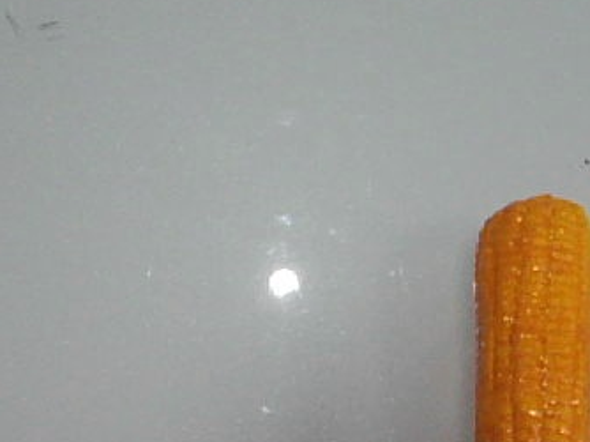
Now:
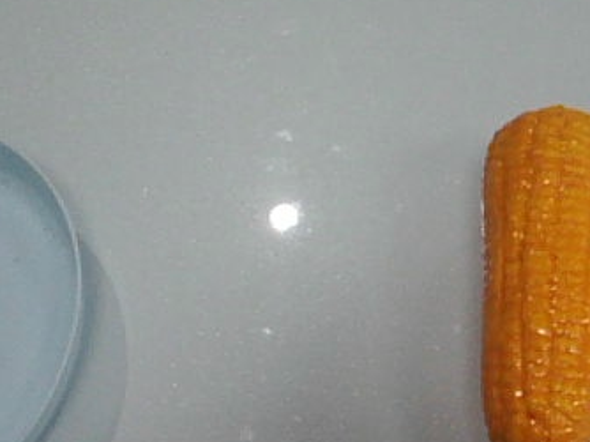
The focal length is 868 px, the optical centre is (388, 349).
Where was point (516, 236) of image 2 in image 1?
[507, 320]
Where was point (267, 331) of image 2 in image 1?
[265, 409]
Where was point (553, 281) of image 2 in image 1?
[543, 364]
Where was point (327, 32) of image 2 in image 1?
[325, 124]
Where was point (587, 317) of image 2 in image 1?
[576, 398]
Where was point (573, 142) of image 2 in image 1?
[560, 230]
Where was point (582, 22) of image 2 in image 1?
[566, 116]
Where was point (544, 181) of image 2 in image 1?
[533, 267]
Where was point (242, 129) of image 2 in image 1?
[243, 215]
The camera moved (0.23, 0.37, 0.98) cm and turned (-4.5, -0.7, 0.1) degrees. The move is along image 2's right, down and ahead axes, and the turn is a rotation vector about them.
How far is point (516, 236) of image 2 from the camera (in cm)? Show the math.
In image 1: (507, 320)
Lens distortion: small
Without the rotation = (507, 320) rotated by (4.5, 0.7, -0.1) degrees = (518, 251)
Disparity in y = 251 - 236 = 15 px
Pixels from centre = 251 - 349 = -98 px
Depth = (focal length * move down - pixels from centre * move ahead) / disparity = (868 * 0.37 - (-98) * 0.98) / 15 = (321.16 - (-96.04)) / 15 = 417.2 / 15 = 27.8 cm
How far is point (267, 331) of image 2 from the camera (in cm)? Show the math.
In image 1: (265, 409)
Lens distortion: small
Without the rotation = (265, 409) rotated by (4.5, 0.7, -0.1) degrees = (276, 341)
Disparity in y = 341 - 331 = 10 px
Pixels from centre = 341 - 349 = -8 px
Depth = (focal length * move down - pixels from centre * move ahead) / disparity = (868 * 0.37 - (-8) * 0.98) / 10 = (321.16 - (-7.84)) / 10 = 329 / 10 = 32.9 cm
